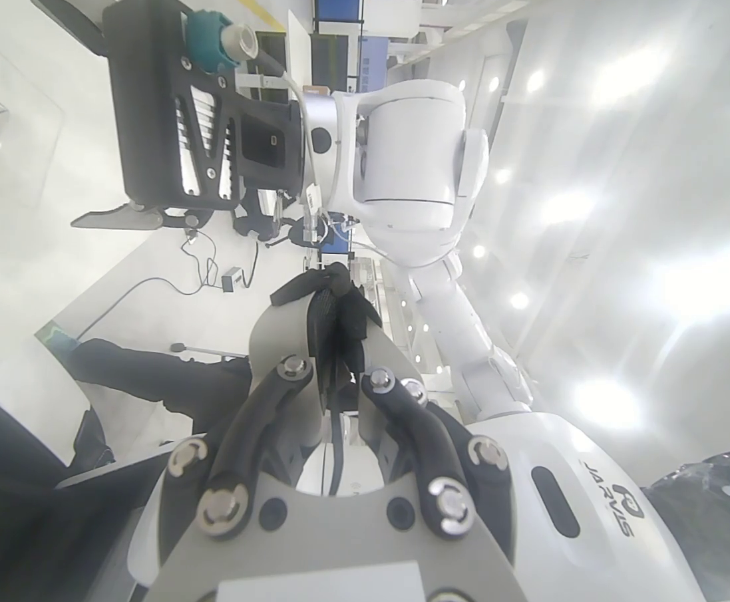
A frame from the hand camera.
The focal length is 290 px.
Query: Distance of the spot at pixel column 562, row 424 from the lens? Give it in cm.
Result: 45.7 centimeters.
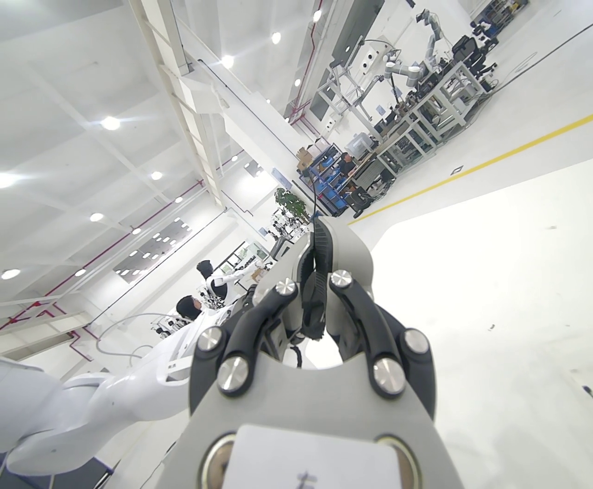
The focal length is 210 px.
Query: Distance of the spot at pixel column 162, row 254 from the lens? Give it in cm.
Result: 626.1 centimeters.
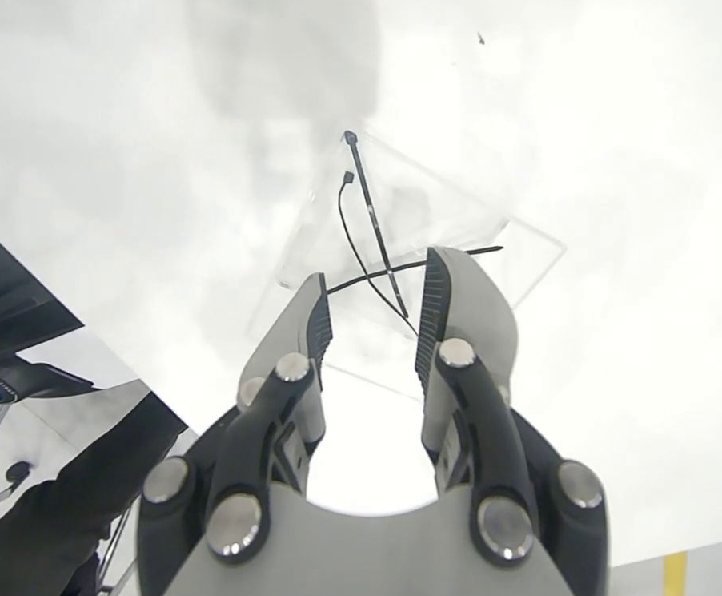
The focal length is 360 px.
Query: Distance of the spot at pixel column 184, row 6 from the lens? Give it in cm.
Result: 12.5 centimeters.
